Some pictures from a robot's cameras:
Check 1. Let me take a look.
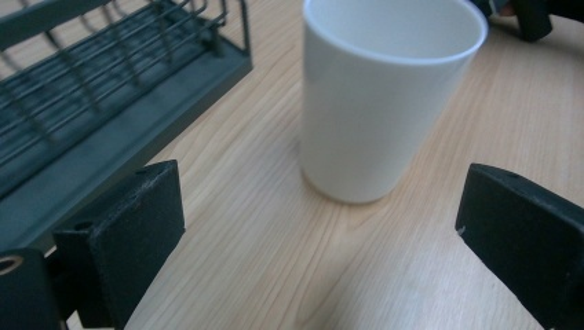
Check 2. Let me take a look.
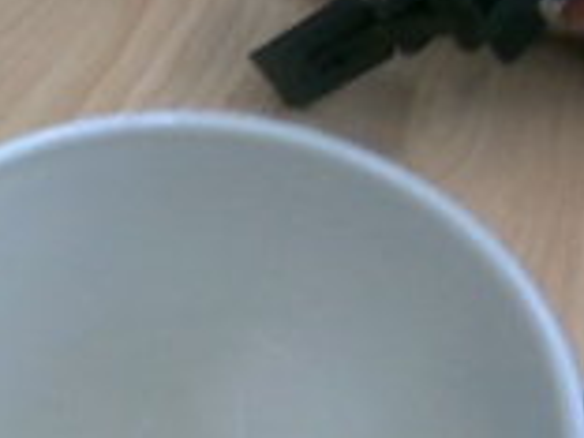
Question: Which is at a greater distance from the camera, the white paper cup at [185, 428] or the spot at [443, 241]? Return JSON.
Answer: {"answer": "white paper cup at [185, 428]"}

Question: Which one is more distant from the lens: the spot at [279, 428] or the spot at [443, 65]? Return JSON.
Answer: {"answer": "spot at [443, 65]"}

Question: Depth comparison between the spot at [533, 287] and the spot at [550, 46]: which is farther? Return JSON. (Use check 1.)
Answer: {"answer": "spot at [550, 46]"}

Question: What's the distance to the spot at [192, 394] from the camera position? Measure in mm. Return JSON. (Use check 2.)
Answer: {"answer_mm": 122}

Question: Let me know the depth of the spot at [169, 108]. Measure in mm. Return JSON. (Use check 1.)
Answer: {"answer_mm": 206}

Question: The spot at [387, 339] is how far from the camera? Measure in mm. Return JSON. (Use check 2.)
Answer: {"answer_mm": 104}

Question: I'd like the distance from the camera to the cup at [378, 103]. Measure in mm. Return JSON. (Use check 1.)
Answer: {"answer_mm": 117}

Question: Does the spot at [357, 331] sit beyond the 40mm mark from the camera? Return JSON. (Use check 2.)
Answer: {"answer": true}

